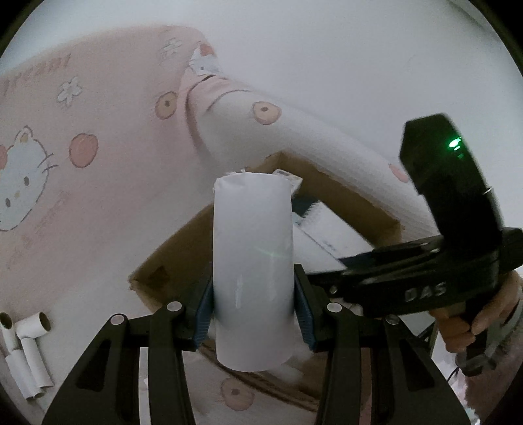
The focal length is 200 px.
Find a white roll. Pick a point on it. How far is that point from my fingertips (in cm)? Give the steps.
Where the fingertips would meet: at (259, 270), depth ≈ 13.1 cm
White roll: at (253, 273), depth ≈ 9.5 cm
Forward = object depth − fingertip depth = 9.5 − 13.1 = -3.6 cm
Right of the fingertips ≈ -0.3 cm
Down from the fingertips ≈ -0.8 cm
Total distance = √(forward² + right² + down²) = √((-3.6)² + (-0.3)² + (-0.8)²) = 3.7 cm
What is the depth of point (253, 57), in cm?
36.3
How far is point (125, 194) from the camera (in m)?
0.353
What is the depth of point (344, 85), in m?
0.316
